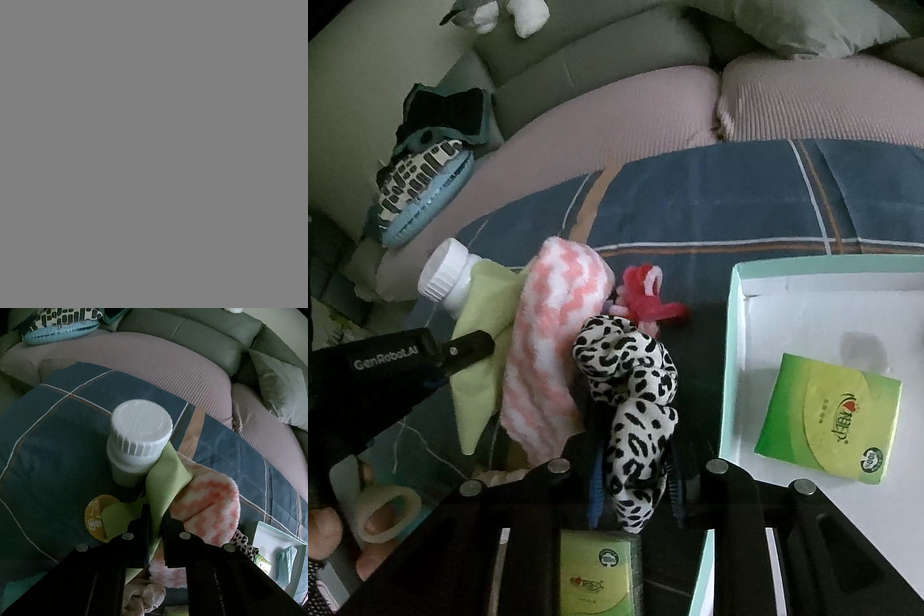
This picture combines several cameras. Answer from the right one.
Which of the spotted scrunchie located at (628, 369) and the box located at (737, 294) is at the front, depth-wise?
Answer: The spotted scrunchie, I think.
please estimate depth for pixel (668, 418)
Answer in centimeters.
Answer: 9.5 centimeters.
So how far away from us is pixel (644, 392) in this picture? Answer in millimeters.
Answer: About 105 millimeters.
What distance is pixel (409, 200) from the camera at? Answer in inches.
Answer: It's roughly 28.5 inches from the lens.
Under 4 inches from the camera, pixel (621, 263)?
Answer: no
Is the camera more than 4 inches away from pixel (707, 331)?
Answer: yes
